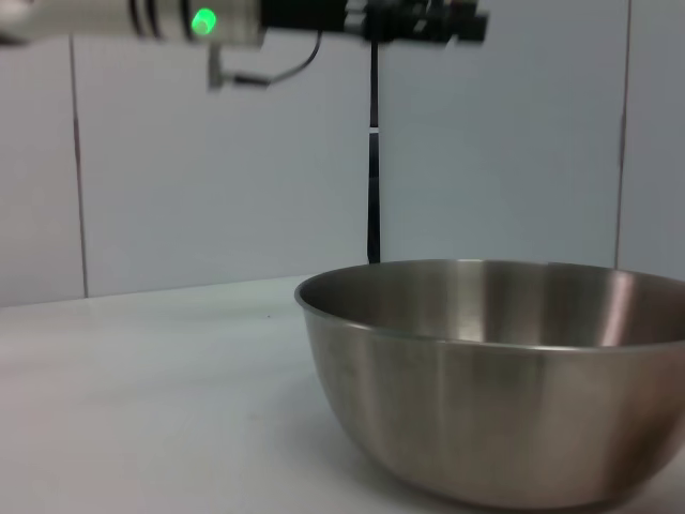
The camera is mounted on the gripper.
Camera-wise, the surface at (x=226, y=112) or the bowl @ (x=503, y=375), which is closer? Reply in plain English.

Between the surface at (x=226, y=112) and the bowl @ (x=503, y=375), the lens is nearest to the bowl @ (x=503, y=375).

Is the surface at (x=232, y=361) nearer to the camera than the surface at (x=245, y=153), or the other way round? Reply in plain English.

Between the surface at (x=245, y=153) and the surface at (x=232, y=361), the one closer to the camera is the surface at (x=232, y=361).

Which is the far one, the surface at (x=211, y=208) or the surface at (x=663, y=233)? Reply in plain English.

In terms of distance to the camera, between the surface at (x=211, y=208) and the surface at (x=663, y=233) the larger belongs to the surface at (x=211, y=208).

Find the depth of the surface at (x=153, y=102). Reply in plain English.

From where the picture was taken, the surface at (x=153, y=102) is about 31 inches away.

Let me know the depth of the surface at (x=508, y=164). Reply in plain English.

The surface at (x=508, y=164) appears at a camera distance of 30 inches.

